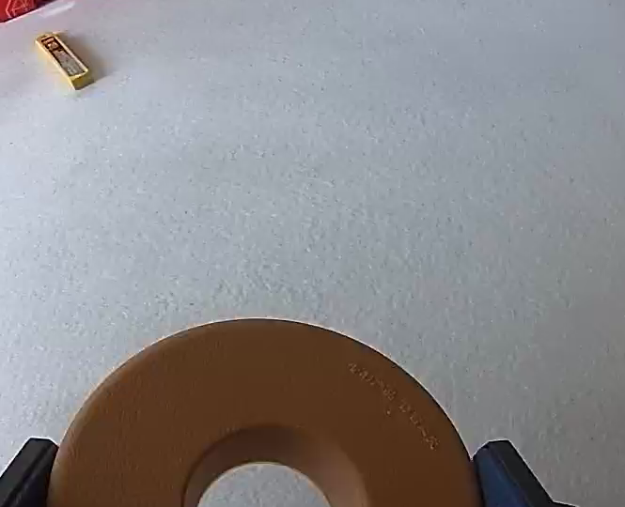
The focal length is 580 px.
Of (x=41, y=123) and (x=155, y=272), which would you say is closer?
(x=155, y=272)

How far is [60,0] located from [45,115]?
0.185 m

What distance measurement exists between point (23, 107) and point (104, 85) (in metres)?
0.062

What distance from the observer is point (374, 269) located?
9.19 inches

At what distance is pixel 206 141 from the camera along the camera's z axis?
11.55 inches

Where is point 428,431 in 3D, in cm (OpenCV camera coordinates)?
(2.3, 3.4, 10.7)

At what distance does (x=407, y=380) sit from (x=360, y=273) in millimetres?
121

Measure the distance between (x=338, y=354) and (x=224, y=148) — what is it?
0.195 metres

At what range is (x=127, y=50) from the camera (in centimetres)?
36.5

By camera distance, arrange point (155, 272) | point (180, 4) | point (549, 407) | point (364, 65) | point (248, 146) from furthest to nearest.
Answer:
point (180, 4) → point (364, 65) → point (248, 146) → point (155, 272) → point (549, 407)

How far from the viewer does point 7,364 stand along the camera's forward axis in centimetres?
22.7

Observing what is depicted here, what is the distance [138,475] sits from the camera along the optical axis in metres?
0.095

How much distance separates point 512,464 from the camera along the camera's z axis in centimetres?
10.0

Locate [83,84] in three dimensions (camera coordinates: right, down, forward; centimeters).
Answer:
(-14.7, -11.2, 34.6)

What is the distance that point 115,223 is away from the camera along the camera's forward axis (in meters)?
0.268

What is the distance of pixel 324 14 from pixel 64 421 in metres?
0.287

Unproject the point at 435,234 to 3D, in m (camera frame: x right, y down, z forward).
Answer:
(0.052, -0.008, 0.240)

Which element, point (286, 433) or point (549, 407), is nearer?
point (286, 433)

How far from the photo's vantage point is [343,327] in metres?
0.219

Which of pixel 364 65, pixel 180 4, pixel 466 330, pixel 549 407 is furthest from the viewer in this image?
pixel 180 4

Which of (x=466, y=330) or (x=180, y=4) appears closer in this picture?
(x=466, y=330)

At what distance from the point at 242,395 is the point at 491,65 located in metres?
0.264

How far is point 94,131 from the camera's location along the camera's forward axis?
0.314 meters
